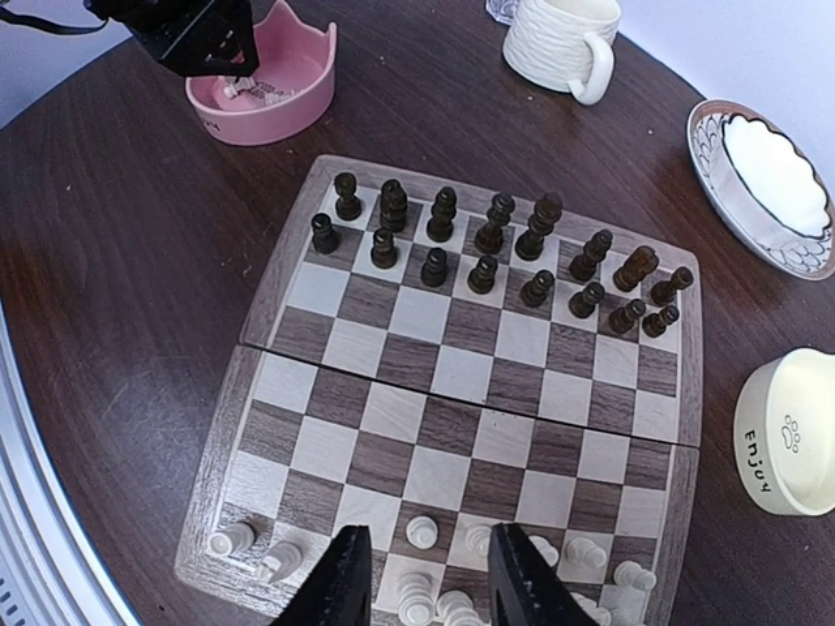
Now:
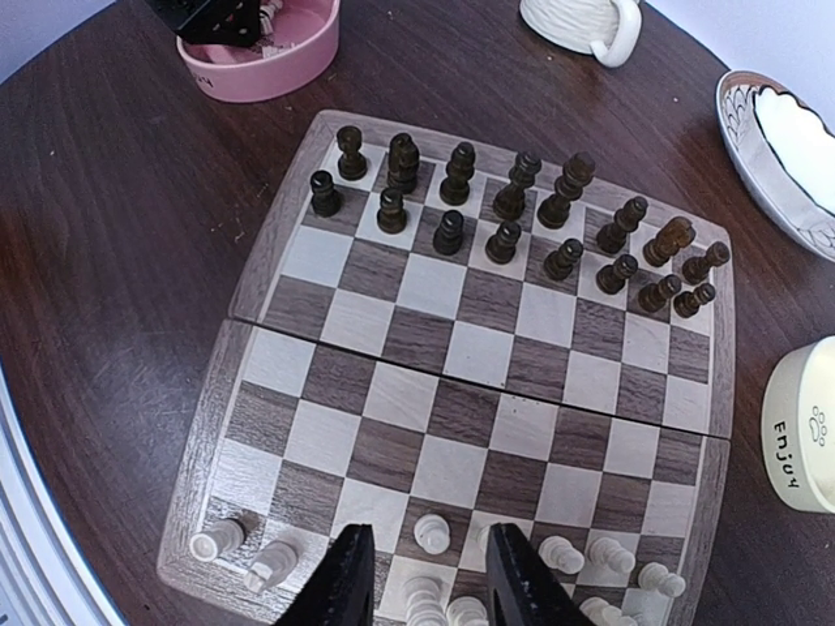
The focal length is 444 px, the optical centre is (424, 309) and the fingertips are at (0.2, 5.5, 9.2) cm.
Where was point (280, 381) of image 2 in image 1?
[287, 399]
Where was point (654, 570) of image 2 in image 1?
[628, 568]
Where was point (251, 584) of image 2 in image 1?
[261, 576]
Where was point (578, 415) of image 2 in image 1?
[553, 427]
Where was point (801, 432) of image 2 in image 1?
[770, 439]
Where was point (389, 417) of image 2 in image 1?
[383, 431]
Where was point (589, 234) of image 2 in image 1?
[562, 264]
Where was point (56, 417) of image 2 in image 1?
[78, 434]
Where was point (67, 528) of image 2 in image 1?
[86, 536]
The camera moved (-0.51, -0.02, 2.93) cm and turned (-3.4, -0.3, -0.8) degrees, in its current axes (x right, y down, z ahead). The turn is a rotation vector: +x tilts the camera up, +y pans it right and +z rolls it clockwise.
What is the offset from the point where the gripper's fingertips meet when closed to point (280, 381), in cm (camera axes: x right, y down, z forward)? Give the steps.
In image 1: (287, 399)
Lens distortion: too large to triangulate
Depth: about 20.3 cm
Right of the camera: about -6.9 cm
Down from the camera: about 3.4 cm
Offset = (right, down, depth) - fingertips = (-6.9, 3.4, 20.3) - (0.2, 5.5, 9.2) = (-7.1, -2.1, 11.1) cm
Would the fingertips close on that exact spot? no
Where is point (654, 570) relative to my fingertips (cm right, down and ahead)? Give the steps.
In image 1: (628, 568)
Lens distortion: too large to triangulate
Depth: about 17.7 cm
Right of the camera: about 11.7 cm
Down from the camera: about 13.3 cm
Offset = (right, down, depth) - fingertips = (11.7, 13.3, 17.7) - (0.2, 5.5, 9.2) = (11.5, 7.8, 8.5) cm
Would the fingertips close on that exact spot? no
